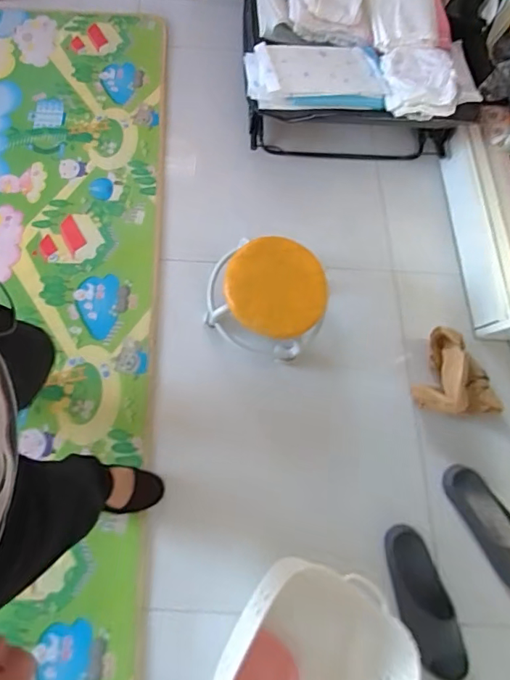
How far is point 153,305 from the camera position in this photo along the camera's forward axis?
1258 mm

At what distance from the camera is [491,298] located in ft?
4.44

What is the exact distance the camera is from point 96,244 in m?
1.26

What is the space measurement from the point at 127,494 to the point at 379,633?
1.794 ft

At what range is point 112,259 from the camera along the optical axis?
49.53 inches

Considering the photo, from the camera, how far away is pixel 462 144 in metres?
1.41

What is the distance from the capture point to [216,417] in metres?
1.24

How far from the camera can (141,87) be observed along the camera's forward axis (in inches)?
53.12

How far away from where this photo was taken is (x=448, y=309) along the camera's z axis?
1.40 meters

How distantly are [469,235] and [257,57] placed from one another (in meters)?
0.78

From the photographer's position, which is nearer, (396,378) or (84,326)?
(84,326)

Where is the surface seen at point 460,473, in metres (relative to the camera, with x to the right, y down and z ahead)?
(0.449, 0.267, 1.312)

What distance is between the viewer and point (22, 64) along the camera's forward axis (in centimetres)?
128.9

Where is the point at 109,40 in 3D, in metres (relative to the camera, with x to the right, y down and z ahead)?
(-0.497, -1.037, 1.374)

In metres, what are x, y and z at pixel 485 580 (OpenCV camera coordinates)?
(0.458, 0.461, 1.265)

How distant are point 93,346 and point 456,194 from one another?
1133 millimetres

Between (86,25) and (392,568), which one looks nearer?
(392,568)

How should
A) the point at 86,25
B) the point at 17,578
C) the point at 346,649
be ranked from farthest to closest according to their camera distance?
the point at 86,25, the point at 346,649, the point at 17,578

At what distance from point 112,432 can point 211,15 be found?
139.4 centimetres

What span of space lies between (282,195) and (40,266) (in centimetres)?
73.3

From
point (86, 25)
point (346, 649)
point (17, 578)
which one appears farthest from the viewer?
point (86, 25)

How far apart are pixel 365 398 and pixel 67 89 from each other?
126.3 centimetres

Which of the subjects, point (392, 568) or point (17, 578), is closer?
point (17, 578)
